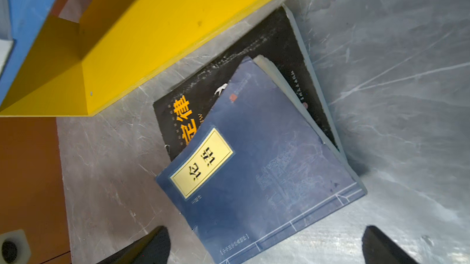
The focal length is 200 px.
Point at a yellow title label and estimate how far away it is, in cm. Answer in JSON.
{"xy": [213, 152], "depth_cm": 20.2}
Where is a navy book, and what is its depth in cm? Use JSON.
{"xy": [260, 175], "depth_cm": 18.0}
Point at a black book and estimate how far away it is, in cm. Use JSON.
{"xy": [274, 39], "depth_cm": 17.9}
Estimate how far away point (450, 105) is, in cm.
13.3
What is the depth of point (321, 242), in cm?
18.1
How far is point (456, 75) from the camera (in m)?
0.131
